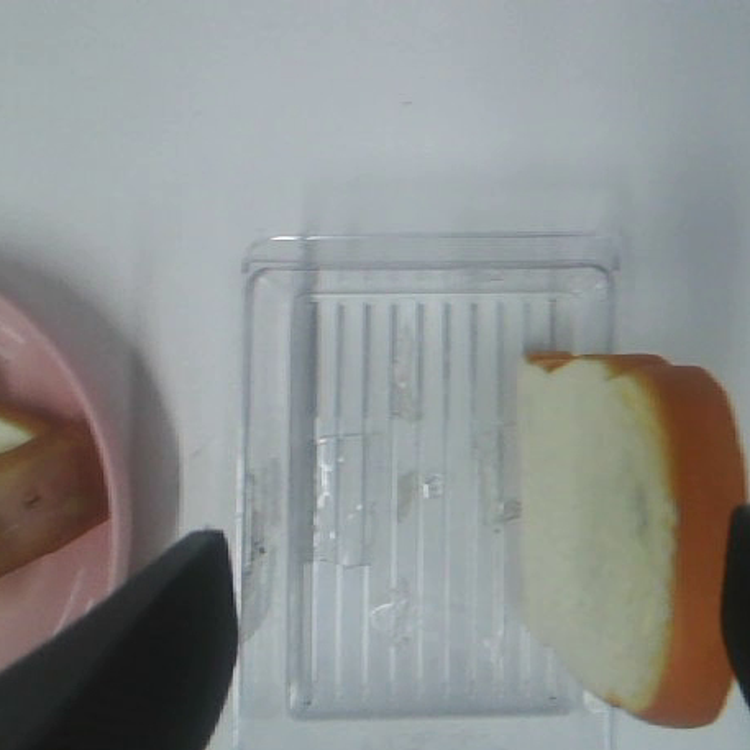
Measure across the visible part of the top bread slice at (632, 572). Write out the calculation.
Real span ≈ 9.8 cm
Edges: (632, 356), (632, 713)
Span in the image = 713 - 356 = 357 px
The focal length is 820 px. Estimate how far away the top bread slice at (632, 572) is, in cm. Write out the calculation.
Distance = focal length · real span / span in the image = 820 · 9.8 / 357 = 22.5 cm
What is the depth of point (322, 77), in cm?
33.7
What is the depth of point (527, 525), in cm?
32.1
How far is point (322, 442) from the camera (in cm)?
33.9
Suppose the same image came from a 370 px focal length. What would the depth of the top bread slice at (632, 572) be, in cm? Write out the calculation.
Distance = focal length · real span / span in the image = 370 · 9.8 / 357 = 10.2 cm
